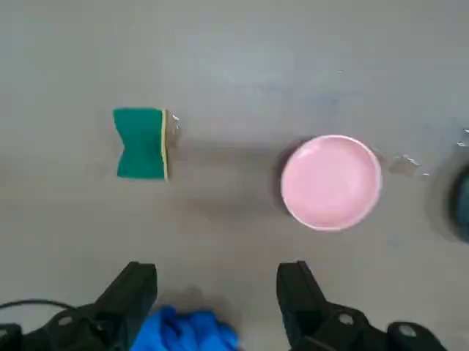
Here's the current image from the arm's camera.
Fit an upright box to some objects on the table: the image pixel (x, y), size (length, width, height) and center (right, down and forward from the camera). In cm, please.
1. green sponge: [141, 131], [10.3, 7.5, 2.0], [-13.4, -4.6, 41.7] cm
2. pink plate: [330, 183], [13.3, 13.3, 4.5], [13.6, 0.8, 41.4] cm

